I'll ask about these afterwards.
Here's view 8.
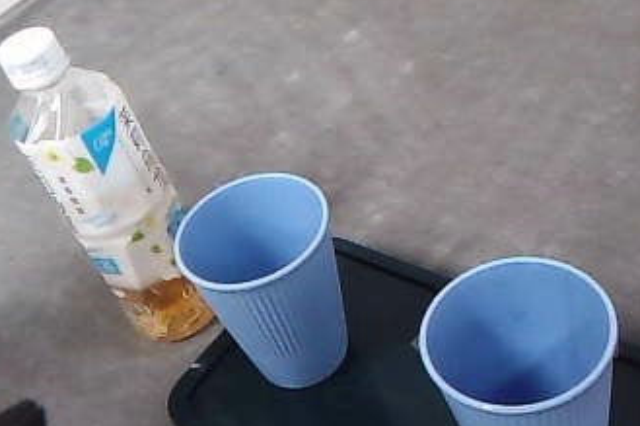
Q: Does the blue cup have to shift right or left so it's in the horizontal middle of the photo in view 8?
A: left
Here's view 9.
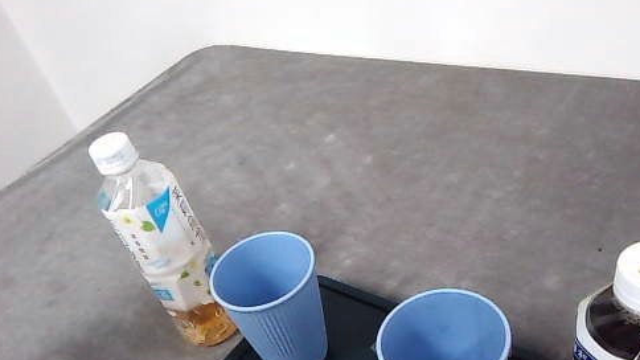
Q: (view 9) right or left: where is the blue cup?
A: right
